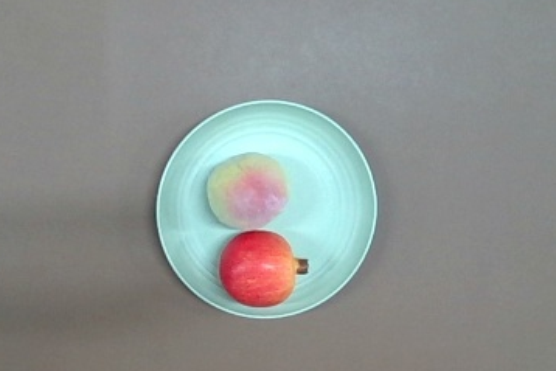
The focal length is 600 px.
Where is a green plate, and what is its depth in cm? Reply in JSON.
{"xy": [326, 219], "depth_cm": 63.0}
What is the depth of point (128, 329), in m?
0.65
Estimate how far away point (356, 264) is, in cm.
62.3
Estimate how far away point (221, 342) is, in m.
0.66
